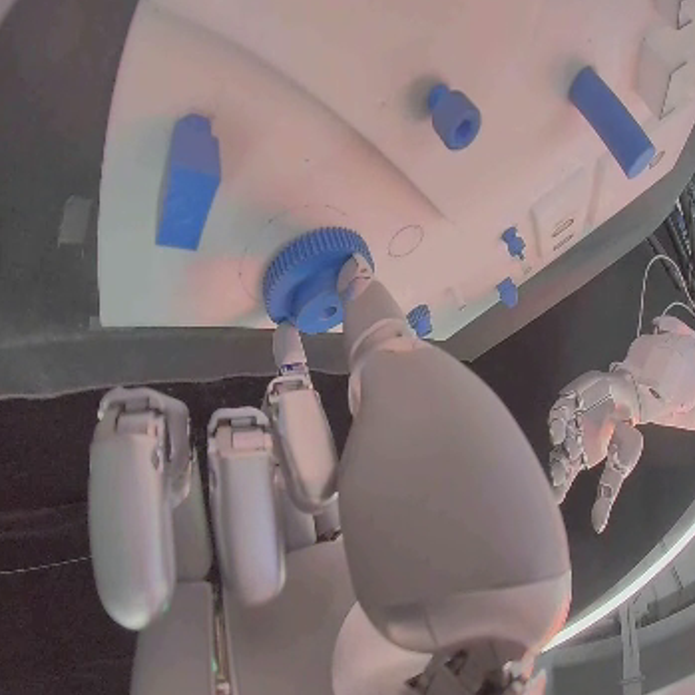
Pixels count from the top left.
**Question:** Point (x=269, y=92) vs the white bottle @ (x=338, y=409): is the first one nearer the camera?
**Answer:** I don't see a white bottle.

**Question:** Which lies at a shorter distance from the camera: point (x=299, y=196) or the blue gear @ (x=313, y=273)?
**Answer:** That would be point (x=299, y=196).

